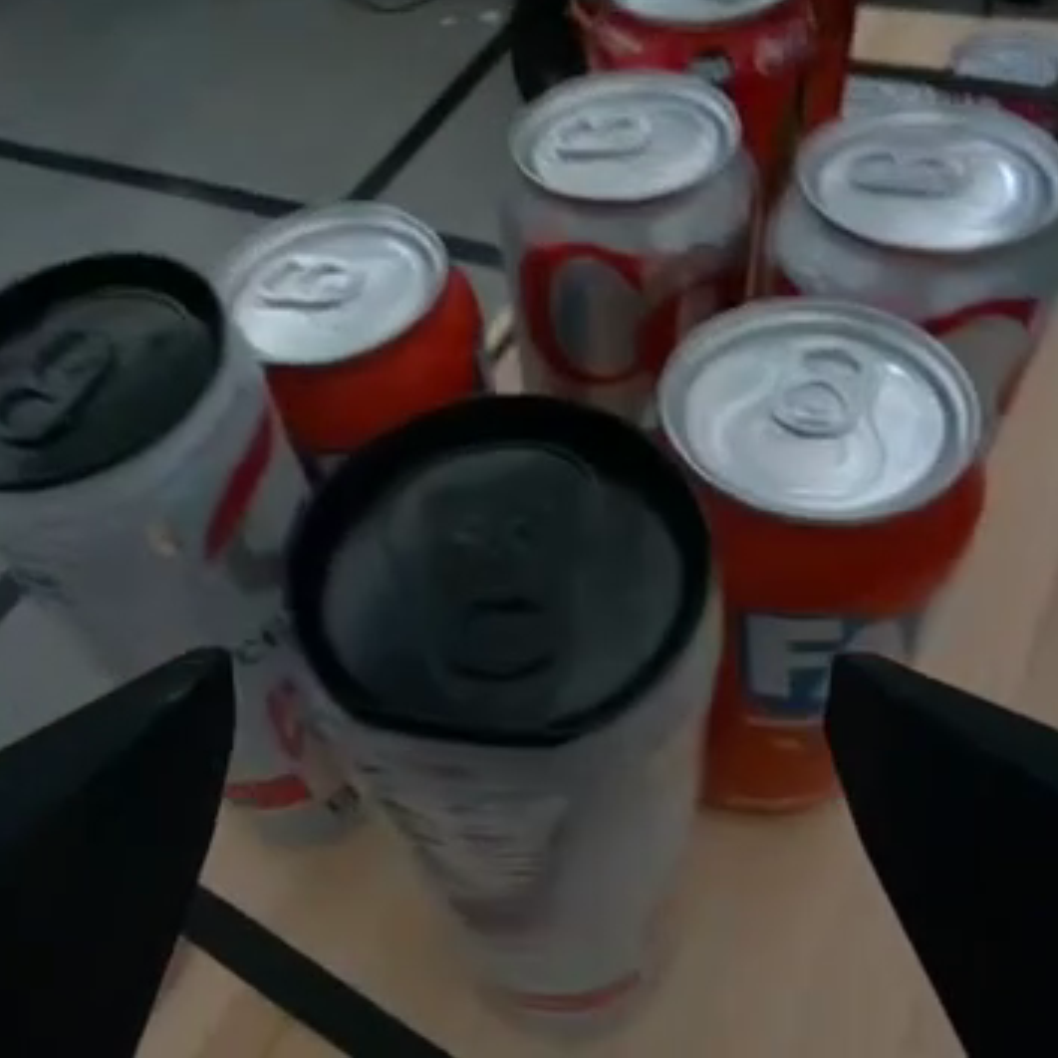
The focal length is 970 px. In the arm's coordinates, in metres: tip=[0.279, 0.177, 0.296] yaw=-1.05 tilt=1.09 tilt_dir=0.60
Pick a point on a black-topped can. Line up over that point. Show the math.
Black-topped can: at (503, 599)
Where the gripper would land: (559, 782)
Gap right in the image: about -0.005 m
Gap up in the image: about 0.020 m
Image right, in the arm's axes = (cos(yaw), sin(yaw)) = (cos(-1.05), sin(-1.05)) = (0.498, -0.867)
Image up, in the arm's axes = (-sin(yaw), cos(yaw)) = (0.867, 0.498)
Move = gap right * image right + gap up * image up = -0.005 * (0.498, -0.867) + 0.020 * (0.867, 0.498) = (0.015, 0.014) m
New position = tip + move = (0.279, 0.177) + (0.015, 0.014) = (0.294, 0.191) m
Distance to move = sqrt(0.015^2 + 0.014^2) = 0.021 m
Lined up before the move (within 0.02 m)? 0.021 >= 0.02, so no
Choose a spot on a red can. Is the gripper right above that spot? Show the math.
Red can: at (730, 34)
Where the gripper would land: (559, 782)
Gap right in the image: about 0.062 m
Gap up in the image: about 0.209 m
Image right, in the arm's axes = (cos(yaw), sin(yaw)) = (cos(-1.05), sin(-1.05)) = (0.498, -0.867)
Image up, in the arm's axes = (-sin(yaw), cos(yaw)) = (0.867, 0.498)
Move = gap right * image right + gap up * image up = 0.062 * (0.498, -0.867) + 0.209 * (0.867, 0.498) = (0.212, 0.050) m
New position = tip + move = (0.279, 0.177) + (0.212, 0.050) = (0.491, 0.227) m
Distance to move = sqrt(0.212^2 + 0.050^2) = 0.218 m
Lined up (within 0.02 m)? 0.218 >= 0.02, so no
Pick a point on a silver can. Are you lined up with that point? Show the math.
Silver can: at (632, 204)
Where the gripper would land: (559, 782)
Gap right in the image: about 0.027 m
Gap up in the image: about 0.139 m
Image right, in the arm's axes = (cos(yaw), sin(yaw)) = (cos(-1.05), sin(-1.05)) = (0.498, -0.867)
Image up, in the arm's axes = (-sin(yaw), cos(yaw)) = (0.867, 0.498)
Move = gap right * image right + gap up * image up = 0.027 * (0.498, -0.867) + 0.139 * (0.867, 0.498) = (0.134, 0.046) m
New position = tip + move = (0.279, 0.177) + (0.134, 0.046) = (0.413, 0.223) m
Distance to move = sqrt(0.134^2 + 0.046^2) = 0.142 m
Lined up (within 0.02 m)? 0.142 >= 0.02, so no
